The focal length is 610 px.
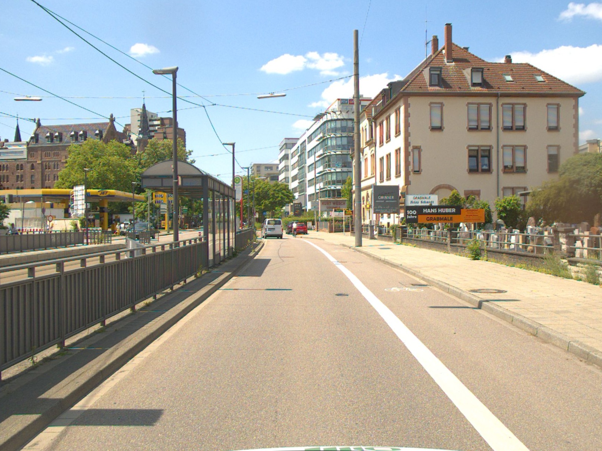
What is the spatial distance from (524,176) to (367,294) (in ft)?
135

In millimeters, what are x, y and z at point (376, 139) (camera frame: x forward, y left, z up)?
(61092, -7573, 8235)

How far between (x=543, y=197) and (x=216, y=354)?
111ft

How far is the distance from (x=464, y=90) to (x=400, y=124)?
587cm

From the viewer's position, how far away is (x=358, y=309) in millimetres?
10672

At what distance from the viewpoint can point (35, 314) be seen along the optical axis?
605cm

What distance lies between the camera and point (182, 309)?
32.8ft

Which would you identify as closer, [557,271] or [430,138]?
[557,271]

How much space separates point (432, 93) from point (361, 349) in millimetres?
44498

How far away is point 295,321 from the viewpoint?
9.13 m

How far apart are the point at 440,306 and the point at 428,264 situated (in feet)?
29.3

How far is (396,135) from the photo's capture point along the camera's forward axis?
52214 mm

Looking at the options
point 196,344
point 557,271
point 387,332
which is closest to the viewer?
point 196,344

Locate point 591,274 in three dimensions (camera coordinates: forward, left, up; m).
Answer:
(13.13, -6.37, -1.03)

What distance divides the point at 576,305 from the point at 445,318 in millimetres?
2233

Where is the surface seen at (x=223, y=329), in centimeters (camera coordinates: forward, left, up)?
(856, 108, -139)

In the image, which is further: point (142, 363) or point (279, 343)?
point (279, 343)

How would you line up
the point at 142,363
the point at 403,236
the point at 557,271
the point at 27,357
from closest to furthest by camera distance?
1. the point at 27,357
2. the point at 142,363
3. the point at 557,271
4. the point at 403,236

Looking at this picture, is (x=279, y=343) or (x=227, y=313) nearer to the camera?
(x=279, y=343)

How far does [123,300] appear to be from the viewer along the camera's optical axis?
9.01 meters

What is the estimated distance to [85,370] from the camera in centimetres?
588

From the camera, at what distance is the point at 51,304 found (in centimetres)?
643

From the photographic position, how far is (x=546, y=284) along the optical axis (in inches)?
513
